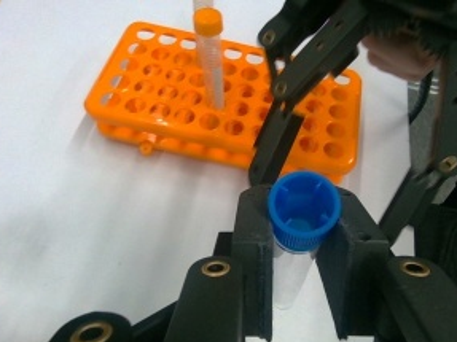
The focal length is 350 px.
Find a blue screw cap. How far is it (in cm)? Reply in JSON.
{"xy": [303, 199], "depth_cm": 10.1}
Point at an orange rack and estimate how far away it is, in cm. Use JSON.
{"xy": [152, 112], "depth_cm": 30.8}
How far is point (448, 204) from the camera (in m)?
0.617
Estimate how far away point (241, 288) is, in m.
0.066
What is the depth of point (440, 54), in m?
0.128
